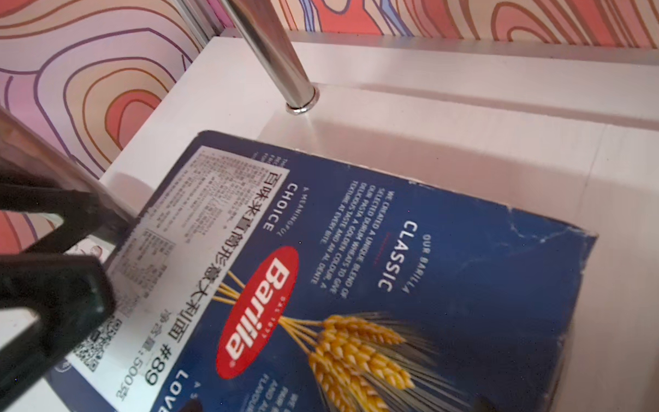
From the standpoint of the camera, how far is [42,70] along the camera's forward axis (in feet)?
1.54

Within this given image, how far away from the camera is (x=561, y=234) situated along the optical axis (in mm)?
120

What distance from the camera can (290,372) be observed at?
128mm

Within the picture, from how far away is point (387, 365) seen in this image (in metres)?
0.12

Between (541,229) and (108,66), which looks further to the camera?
(108,66)

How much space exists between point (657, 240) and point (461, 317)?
0.12 meters

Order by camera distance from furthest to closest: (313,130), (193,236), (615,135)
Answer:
(313,130)
(615,135)
(193,236)

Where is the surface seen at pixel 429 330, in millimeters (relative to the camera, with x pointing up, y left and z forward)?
(-38, -33, 120)

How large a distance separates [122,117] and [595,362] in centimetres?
61.6

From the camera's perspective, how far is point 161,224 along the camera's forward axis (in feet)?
0.60

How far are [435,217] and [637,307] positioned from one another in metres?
0.10

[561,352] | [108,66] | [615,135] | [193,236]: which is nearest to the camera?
[561,352]

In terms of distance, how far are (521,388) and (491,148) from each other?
152mm

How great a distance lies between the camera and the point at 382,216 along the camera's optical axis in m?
0.15

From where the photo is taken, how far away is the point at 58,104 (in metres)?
0.49

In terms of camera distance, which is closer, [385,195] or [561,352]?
[561,352]

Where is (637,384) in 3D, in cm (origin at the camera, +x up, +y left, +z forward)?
(-6.7, -12.5, 14.7)

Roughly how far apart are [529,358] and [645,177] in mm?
138

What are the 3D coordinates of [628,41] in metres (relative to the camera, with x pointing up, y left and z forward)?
(0.133, -0.259, 0.317)

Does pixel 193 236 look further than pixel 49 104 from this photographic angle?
No

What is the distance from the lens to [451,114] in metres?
0.25

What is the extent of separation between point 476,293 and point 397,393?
0.04 m

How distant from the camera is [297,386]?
0.12m
